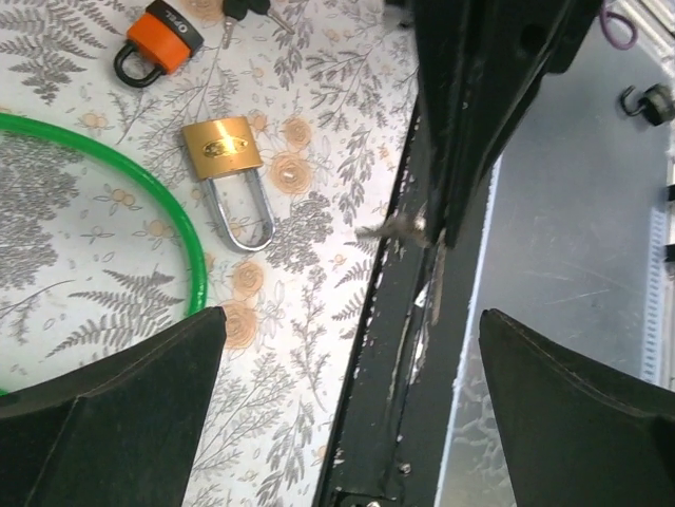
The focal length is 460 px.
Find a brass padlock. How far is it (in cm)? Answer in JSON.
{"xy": [220, 145], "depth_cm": 37.5}
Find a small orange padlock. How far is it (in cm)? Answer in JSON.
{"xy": [165, 39], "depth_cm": 35.9}
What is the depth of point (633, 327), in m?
0.659
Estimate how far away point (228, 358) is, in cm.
37.2
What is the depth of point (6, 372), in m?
0.299
